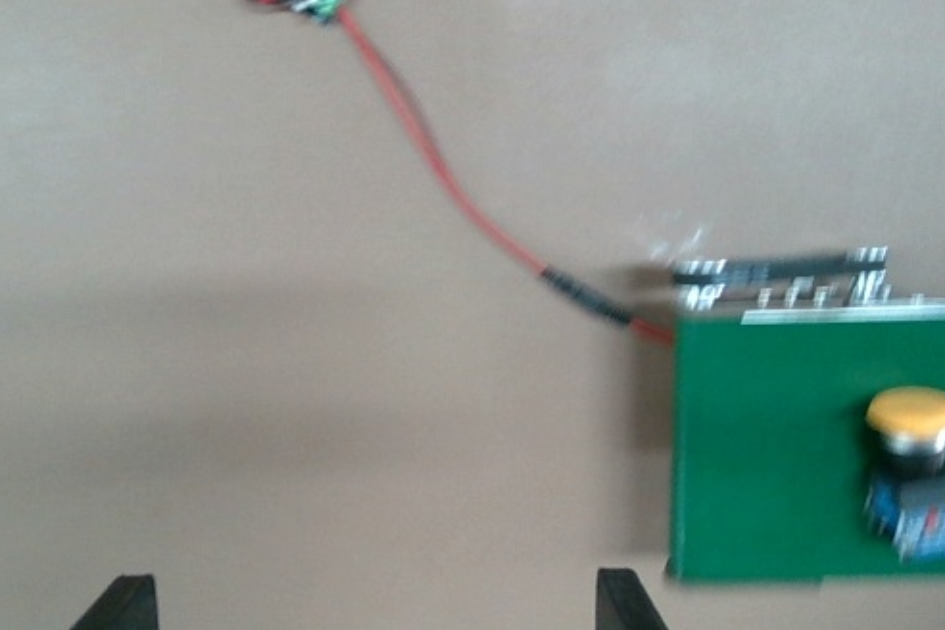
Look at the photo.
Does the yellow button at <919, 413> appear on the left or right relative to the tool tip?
Right, judging by the image.

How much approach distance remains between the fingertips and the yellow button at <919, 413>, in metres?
0.208 m along the approach axis.

